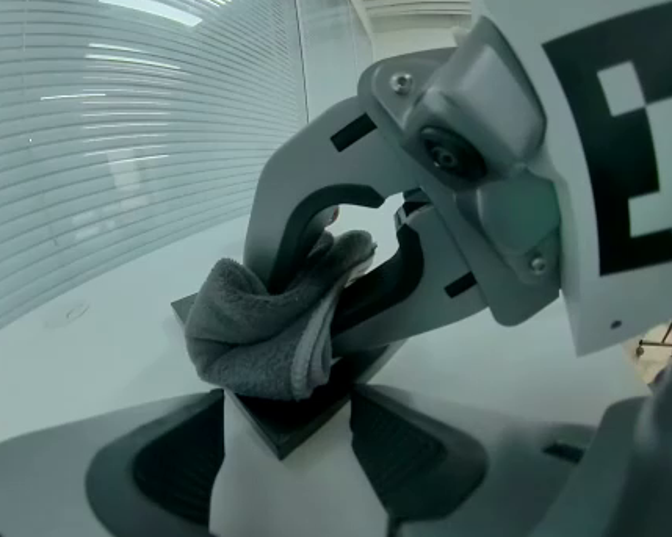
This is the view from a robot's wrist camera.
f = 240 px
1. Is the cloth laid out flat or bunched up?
The cloth is bunched up.
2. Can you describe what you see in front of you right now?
A grey and black two-jawed gripper is pinching a bunched grey cloth over a dark, flat rectangular object on a white surface. White horizontal blinds fill the upper left, and a black-and-white square-patterned marker is on the gripper's white mount at the right. My own gripper's fingers show along the bottom edge.
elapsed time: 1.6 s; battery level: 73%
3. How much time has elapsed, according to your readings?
The elapsed time is 1.6 s.
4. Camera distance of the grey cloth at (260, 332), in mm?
112
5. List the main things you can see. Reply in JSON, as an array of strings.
["grey cloth", "grey and black gripper", "dark rectangular object", "white surface", "white horizontal blinds", "black-and-white marker", "gripper fingers at the bottom edge"]
